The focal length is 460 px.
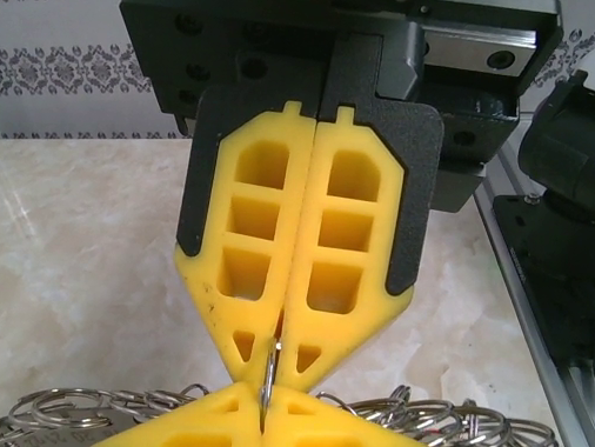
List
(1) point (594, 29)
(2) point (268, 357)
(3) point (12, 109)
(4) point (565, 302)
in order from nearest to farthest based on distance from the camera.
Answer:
(2) point (268, 357) < (4) point (565, 302) < (1) point (594, 29) < (3) point (12, 109)

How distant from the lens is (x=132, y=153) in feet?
1.97

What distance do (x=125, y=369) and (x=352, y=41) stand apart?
0.994 ft

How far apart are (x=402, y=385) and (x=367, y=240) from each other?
0.813 ft

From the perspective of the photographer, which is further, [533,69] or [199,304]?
[533,69]

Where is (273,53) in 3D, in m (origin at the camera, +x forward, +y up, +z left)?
(0.111, 0.040, 0.006)

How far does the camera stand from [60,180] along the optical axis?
21.75 inches

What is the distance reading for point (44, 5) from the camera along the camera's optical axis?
24.33 inches

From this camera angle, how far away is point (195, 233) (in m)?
0.10

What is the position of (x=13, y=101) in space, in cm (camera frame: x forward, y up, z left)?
(70.7, 19.6, 45.4)

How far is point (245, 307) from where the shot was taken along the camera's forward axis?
9.5 cm

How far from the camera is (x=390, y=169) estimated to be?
98 mm

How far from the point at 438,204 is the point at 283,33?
0.08 metres

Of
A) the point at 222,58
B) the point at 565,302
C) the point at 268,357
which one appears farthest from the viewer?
the point at 565,302

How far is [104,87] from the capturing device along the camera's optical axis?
68.1 centimetres

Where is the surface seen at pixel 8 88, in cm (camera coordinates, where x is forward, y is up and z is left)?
(69.5, 21.3, 45.4)

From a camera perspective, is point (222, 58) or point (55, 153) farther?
point (55, 153)

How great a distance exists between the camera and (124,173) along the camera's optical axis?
1.840 feet

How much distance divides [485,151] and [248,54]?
0.238ft

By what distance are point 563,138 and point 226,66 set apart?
281mm

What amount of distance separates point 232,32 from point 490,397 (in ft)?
0.96

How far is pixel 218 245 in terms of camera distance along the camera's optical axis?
3.81 inches
